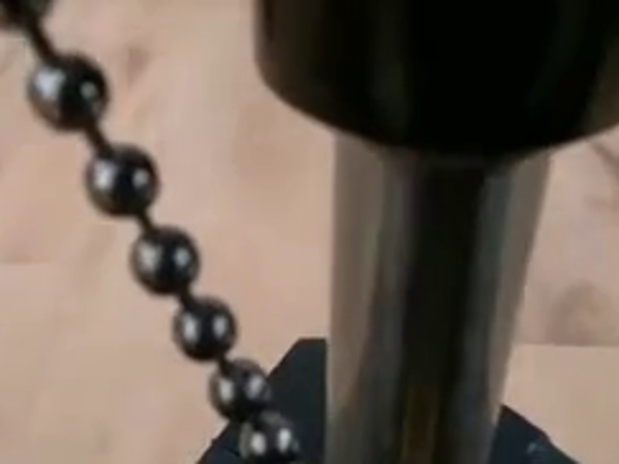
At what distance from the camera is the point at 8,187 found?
29.3cm

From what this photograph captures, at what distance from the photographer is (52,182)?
297 mm

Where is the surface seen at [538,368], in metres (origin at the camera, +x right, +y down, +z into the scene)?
(0.063, 0.038, 0.230)

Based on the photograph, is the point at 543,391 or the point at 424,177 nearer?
the point at 424,177

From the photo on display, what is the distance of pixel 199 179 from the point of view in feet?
1.002

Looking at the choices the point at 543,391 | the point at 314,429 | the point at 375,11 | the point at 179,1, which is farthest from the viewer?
the point at 179,1

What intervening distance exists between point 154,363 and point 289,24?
0.191 m

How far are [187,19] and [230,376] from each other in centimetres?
37.1

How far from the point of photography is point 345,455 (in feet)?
0.209

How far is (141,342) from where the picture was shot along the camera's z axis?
0.771ft

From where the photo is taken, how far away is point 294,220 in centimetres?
28.5

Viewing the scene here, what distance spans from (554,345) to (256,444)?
0.596 ft

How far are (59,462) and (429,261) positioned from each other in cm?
17.1

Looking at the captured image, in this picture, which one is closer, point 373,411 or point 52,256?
point 373,411

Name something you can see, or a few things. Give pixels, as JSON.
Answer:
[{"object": "bead chain", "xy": [136, 187]}]

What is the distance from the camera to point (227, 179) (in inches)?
12.02

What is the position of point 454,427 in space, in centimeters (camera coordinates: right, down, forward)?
(1.0, 1.4, 6.0)

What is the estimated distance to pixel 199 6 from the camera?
1.427 ft
